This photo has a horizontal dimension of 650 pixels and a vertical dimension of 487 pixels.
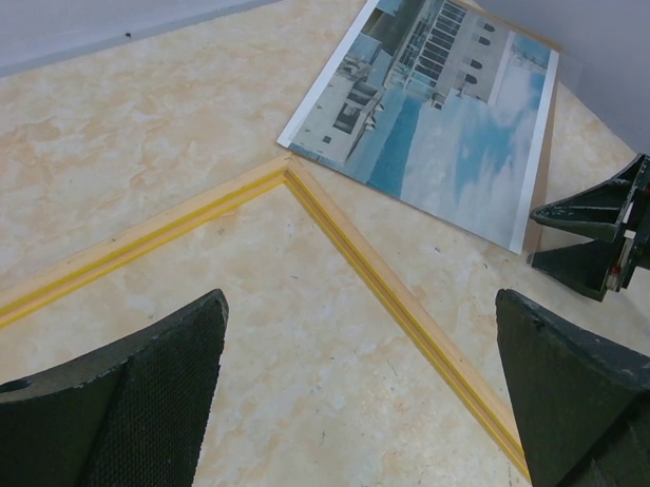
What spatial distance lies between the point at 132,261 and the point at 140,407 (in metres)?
0.36

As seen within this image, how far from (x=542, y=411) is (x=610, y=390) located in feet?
0.11

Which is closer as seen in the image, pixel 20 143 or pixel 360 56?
pixel 20 143

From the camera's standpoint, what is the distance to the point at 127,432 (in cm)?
8.7

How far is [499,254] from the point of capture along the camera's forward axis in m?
0.49

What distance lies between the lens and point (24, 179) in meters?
0.44

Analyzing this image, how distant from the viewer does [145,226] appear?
424 mm

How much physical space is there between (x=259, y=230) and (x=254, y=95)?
17.8 centimetres

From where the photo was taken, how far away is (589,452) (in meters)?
0.08

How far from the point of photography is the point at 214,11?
596mm

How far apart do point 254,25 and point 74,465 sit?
1.991 ft

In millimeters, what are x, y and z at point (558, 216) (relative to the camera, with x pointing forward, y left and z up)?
(419, -224, 26)

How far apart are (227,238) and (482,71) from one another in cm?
43.6

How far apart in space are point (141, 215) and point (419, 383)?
0.30 m

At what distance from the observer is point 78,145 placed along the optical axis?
0.47 m

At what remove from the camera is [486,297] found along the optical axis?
468 millimetres

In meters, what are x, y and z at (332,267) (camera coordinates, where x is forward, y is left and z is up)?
(0.452, -0.009, -0.023)

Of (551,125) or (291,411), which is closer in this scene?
(291,411)

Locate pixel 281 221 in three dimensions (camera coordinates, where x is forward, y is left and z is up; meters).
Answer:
(0.466, 0.043, 0.022)

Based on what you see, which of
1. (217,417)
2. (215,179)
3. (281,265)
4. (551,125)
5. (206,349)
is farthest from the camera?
(551,125)

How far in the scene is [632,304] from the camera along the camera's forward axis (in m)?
0.50

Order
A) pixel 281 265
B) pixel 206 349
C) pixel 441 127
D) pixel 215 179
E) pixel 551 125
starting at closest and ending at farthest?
1. pixel 206 349
2. pixel 281 265
3. pixel 215 179
4. pixel 441 127
5. pixel 551 125

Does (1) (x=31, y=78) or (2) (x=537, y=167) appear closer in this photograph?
(1) (x=31, y=78)
